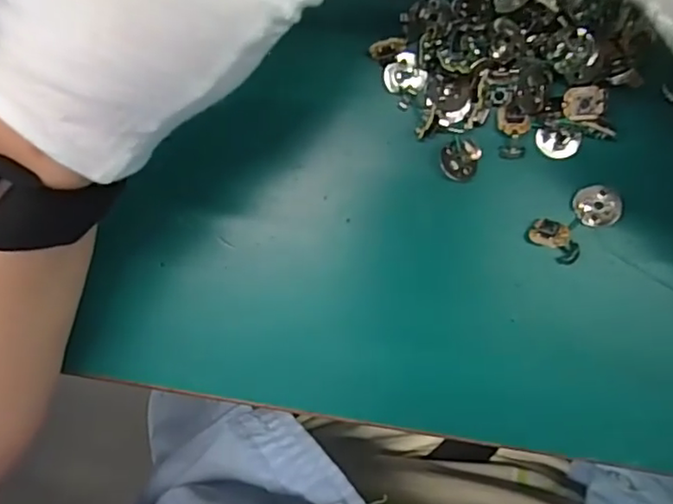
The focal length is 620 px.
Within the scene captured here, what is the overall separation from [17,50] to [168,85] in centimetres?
3.2

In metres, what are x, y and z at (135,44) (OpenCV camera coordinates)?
(-0.042, -0.043, 0.128)

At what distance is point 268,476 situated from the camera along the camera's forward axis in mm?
278

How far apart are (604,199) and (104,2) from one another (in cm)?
17.6

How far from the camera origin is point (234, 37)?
0.441 ft

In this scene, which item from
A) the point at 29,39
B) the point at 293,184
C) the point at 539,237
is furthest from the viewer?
the point at 293,184

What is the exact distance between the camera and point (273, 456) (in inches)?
11.27

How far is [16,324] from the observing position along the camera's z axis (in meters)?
0.185

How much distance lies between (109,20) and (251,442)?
0.221m

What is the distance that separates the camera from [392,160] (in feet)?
0.965

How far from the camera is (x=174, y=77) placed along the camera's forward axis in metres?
0.136

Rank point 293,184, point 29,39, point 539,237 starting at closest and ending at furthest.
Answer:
1. point 29,39
2. point 539,237
3. point 293,184

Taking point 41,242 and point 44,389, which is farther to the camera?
point 44,389

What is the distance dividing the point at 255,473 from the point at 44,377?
0.362 ft

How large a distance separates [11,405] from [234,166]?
0.126 metres

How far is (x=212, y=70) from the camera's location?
13.8 centimetres

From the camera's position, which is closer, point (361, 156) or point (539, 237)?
point (539, 237)

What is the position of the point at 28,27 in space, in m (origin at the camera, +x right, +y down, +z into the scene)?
(-0.064, -0.047, 0.129)

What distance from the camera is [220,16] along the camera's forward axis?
13.0cm

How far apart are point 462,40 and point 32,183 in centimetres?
15.1

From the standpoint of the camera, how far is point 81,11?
0.125 m

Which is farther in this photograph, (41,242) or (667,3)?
(41,242)

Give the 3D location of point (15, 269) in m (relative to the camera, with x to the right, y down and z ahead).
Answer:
(-0.087, 0.005, 0.168)
